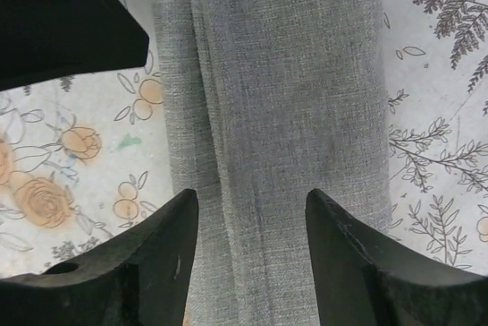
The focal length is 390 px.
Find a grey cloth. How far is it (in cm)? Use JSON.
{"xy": [266, 3], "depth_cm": 15.3}
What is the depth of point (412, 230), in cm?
18.7
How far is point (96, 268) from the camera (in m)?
0.075
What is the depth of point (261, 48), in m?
0.156
